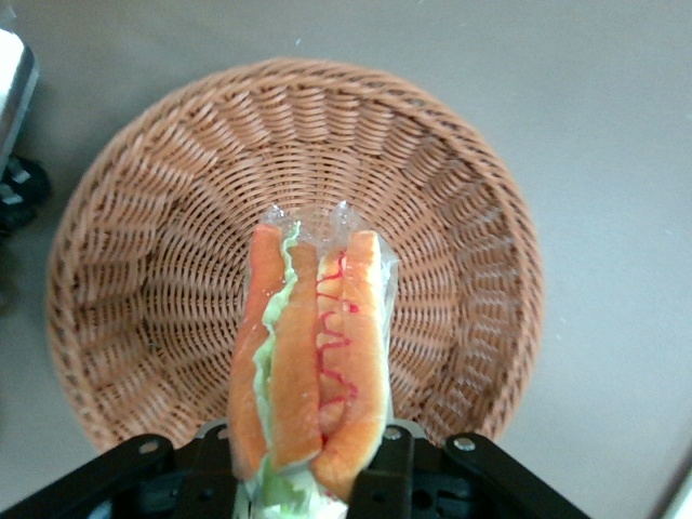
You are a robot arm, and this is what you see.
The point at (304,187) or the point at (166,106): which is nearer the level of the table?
point at (304,187)
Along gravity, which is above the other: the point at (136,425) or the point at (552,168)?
point at (136,425)
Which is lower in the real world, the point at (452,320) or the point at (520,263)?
point at (452,320)
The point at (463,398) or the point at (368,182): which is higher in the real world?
point at (463,398)
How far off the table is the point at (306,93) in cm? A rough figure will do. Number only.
5
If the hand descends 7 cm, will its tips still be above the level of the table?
yes
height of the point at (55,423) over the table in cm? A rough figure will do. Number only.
0
